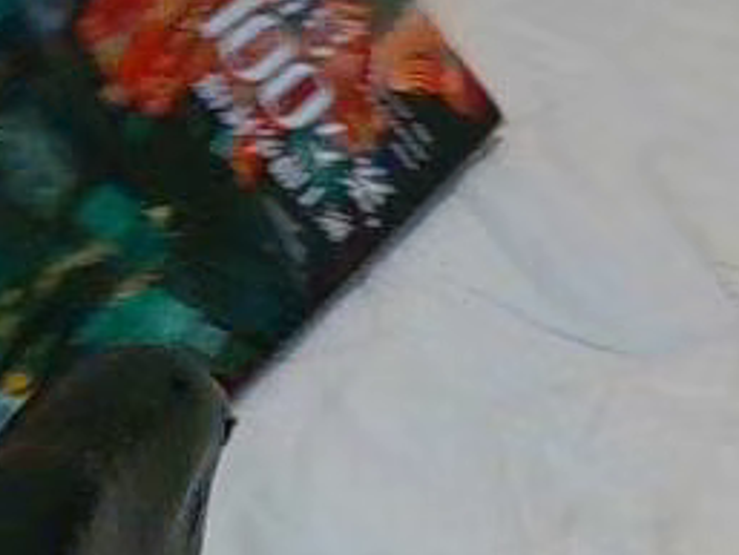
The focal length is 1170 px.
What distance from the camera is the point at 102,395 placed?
0.293 feet

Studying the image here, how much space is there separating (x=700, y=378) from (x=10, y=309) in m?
0.192

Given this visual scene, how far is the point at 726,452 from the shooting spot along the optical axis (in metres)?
0.312

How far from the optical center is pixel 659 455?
1.029 feet

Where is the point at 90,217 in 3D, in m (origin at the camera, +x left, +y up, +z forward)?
(0.077, 0.016, 0.335)

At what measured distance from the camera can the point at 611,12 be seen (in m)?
0.500

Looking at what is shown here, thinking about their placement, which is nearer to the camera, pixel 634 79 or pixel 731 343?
pixel 731 343

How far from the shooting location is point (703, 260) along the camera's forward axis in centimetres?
37.3

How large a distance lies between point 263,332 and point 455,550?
0.309 ft

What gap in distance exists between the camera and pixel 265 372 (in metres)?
0.351

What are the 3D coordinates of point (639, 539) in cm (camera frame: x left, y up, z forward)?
(-6.9, -6.7, 29.4)

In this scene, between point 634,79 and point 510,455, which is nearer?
point 510,455

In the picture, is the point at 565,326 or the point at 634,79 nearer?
the point at 565,326

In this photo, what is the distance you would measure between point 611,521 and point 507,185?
5.77 inches

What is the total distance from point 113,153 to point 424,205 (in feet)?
0.348

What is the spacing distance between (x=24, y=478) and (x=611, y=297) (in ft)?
0.993

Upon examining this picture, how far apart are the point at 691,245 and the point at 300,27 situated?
0.478ft

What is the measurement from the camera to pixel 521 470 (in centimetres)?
31.3

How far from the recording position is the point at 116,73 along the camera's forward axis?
34.5cm

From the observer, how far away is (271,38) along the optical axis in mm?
375

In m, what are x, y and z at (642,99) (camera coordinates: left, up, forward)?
(-0.105, 0.068, 0.448)
